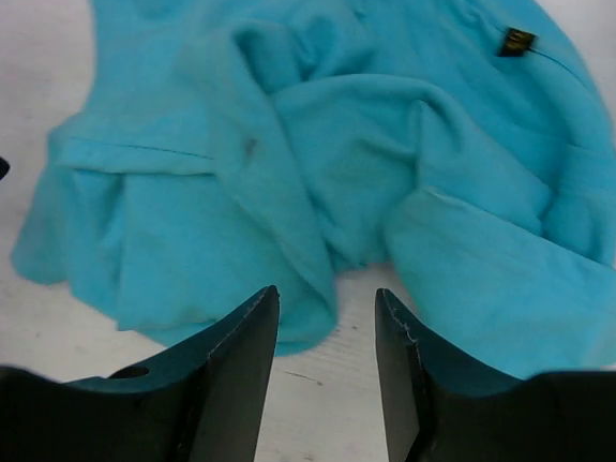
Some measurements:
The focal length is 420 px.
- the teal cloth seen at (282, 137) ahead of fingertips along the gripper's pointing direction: 7.5 centimeters
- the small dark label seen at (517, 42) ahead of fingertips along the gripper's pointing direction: 12.6 centimeters
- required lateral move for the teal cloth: Left
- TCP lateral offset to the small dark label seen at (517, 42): Right 9.1 centimeters
